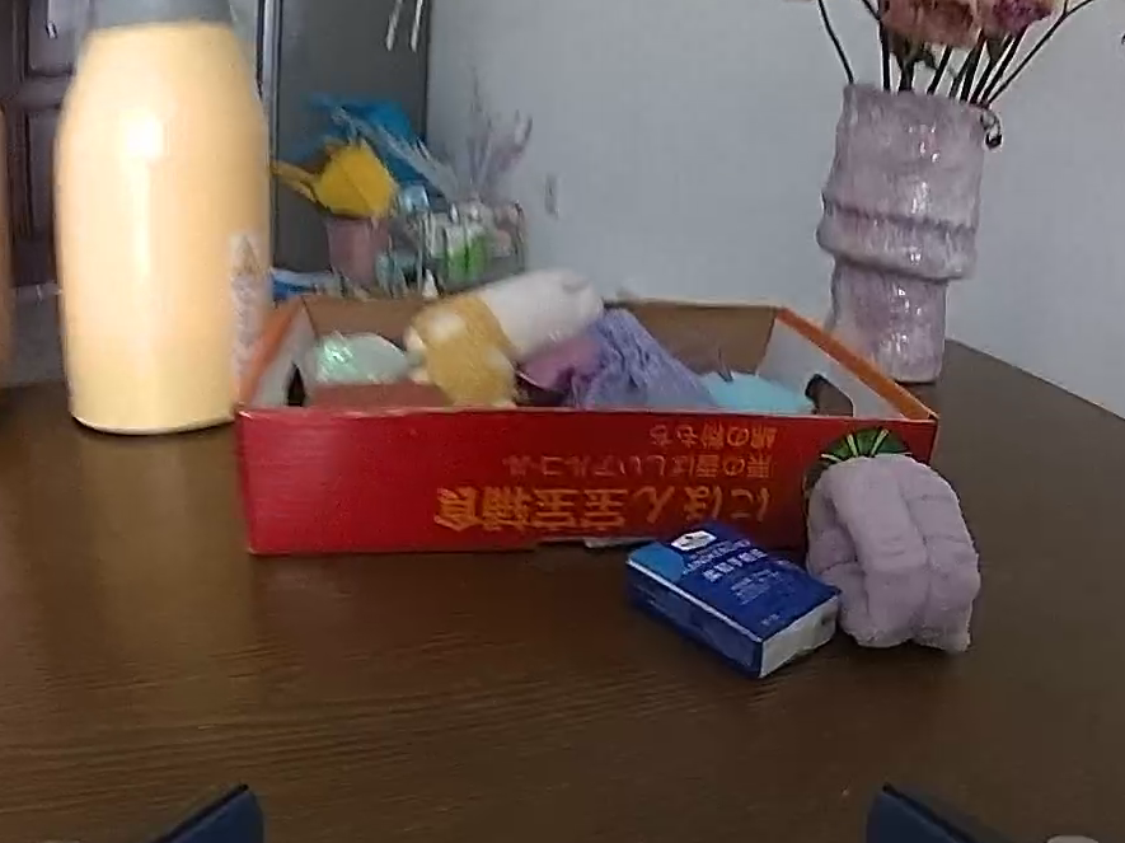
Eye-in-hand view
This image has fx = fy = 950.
**The arm nudges the lilac vase directly toward the blue tissue pack. In which image direction does the lilac vase move, right or left?**
left

**Suppose the blue tissue pack gets towed away from the lilac vase. Which side of the blue tissue pack is at the back, left or right?**
right

**Picture a shutter sliding down over the image from the top. Which gets covered first: the lilac vase or the blue tissue pack?**
the lilac vase

**With a depth crop keeping only points closer than some threshold, which of the blue tissue pack or the lilac vase could be kept while the other is removed?**
the blue tissue pack

